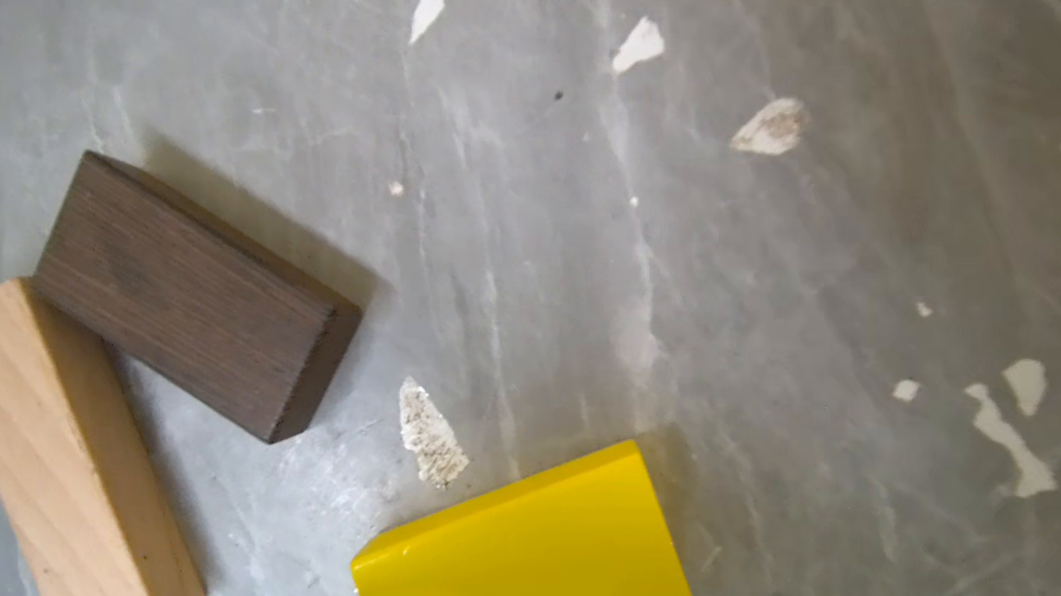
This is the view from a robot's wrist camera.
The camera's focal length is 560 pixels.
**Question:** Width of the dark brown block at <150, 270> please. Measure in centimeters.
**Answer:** 3.0

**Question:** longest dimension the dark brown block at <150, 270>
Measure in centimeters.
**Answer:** 6.0

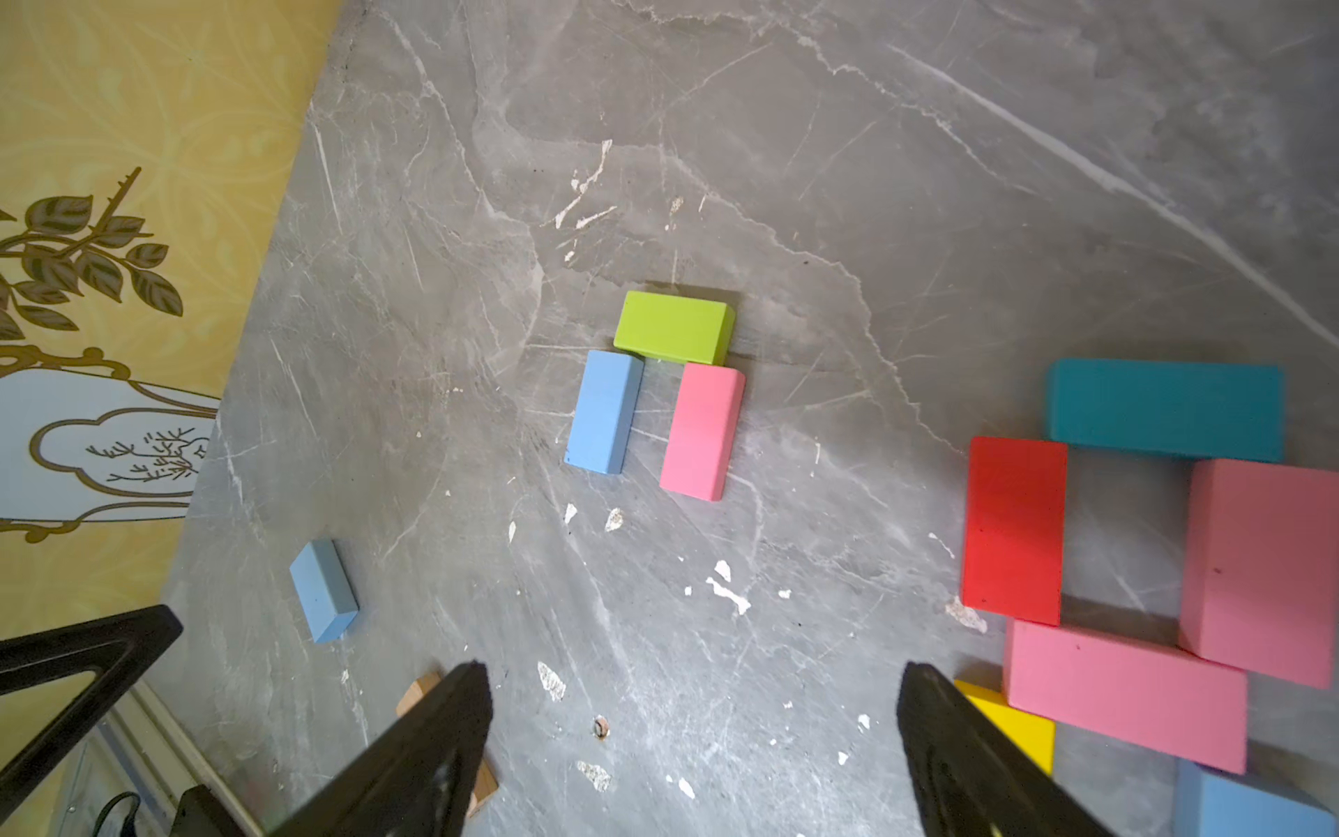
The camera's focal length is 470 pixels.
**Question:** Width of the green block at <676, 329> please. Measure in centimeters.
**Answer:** 3.1

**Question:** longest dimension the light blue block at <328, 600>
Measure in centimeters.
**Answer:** 6.2

